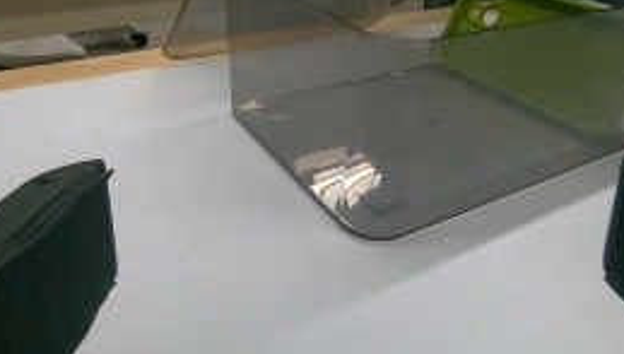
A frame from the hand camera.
how far away is the box at pixel (418, 136) from the camera in this shot
(in metres)

Looking through the camera, the box at pixel (418, 136) is about 0.219 metres away.

How far from the camera would you say point (271, 25) is, in metres?

From the look of it, point (271, 25) is 0.258 metres from the camera.

Is point (478, 10) nearer the camera than point (268, 285), or is it the reverse?

Depth-wise, of point (478, 10) and point (268, 285), the nearer is point (268, 285).

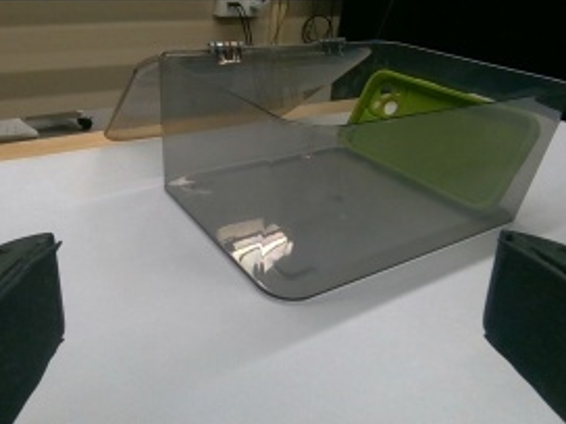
how far away is point (223, 53) from the camera in this shot
(in metres)

Looking through the camera, point (223, 53) is about 0.335 metres away.

How far from the camera would you say the case at pixel (440, 138) is, in metres?

From the look of it, the case at pixel (440, 138) is 0.245 metres from the camera.

Is point (452, 61) nearer the camera than the box at pixel (323, 213), or is it the reverse?

Depth-wise, of point (452, 61) and the box at pixel (323, 213), the nearer is the box at pixel (323, 213).

